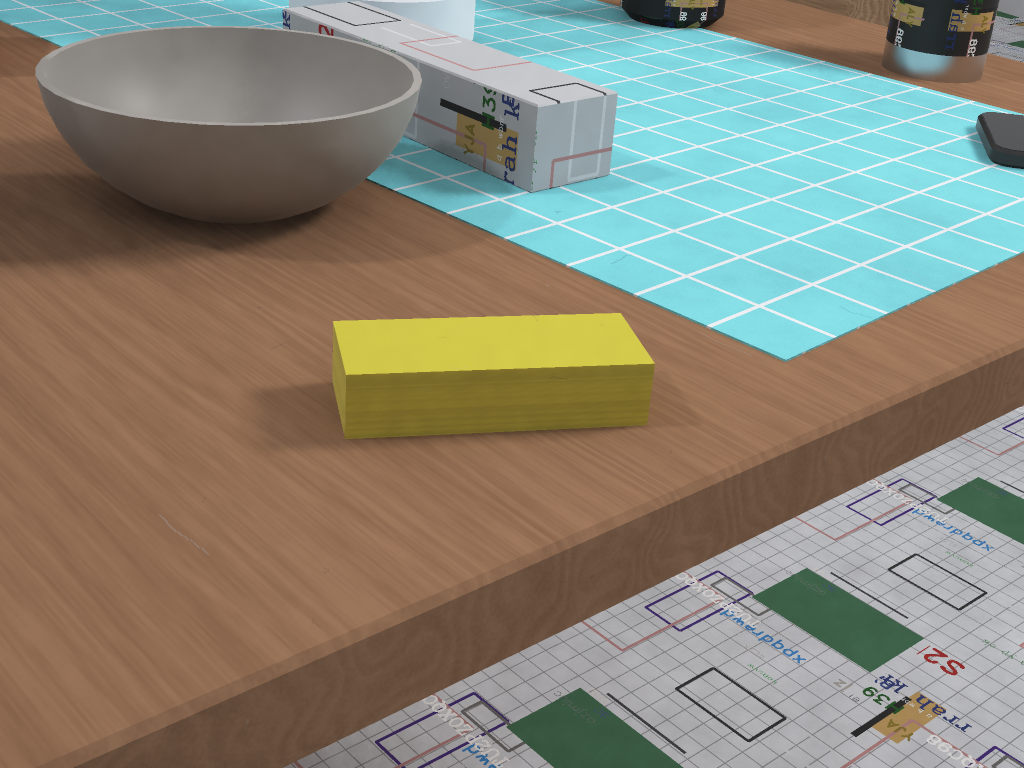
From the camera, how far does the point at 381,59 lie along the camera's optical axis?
0.55 meters

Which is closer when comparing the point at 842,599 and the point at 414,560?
the point at 414,560

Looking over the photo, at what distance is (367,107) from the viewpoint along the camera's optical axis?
55.5cm

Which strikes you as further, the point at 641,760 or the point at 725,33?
the point at 641,760

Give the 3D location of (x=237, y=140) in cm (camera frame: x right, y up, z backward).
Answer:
(-9.0, 8.0, -45.3)

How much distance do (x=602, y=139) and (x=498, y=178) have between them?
0.151 feet

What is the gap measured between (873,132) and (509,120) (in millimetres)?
212

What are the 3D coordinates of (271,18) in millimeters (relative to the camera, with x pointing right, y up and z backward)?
(-139, 211, -796)

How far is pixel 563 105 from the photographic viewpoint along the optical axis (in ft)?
1.80

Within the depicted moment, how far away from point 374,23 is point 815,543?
3.329ft

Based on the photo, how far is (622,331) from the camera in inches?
15.68

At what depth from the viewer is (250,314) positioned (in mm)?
437

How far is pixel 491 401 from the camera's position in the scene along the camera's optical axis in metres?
0.38

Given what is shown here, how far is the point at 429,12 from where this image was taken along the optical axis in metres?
0.72

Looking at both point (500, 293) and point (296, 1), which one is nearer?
point (500, 293)

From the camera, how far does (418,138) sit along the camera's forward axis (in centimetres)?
60.3

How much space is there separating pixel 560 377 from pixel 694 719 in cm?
92.7
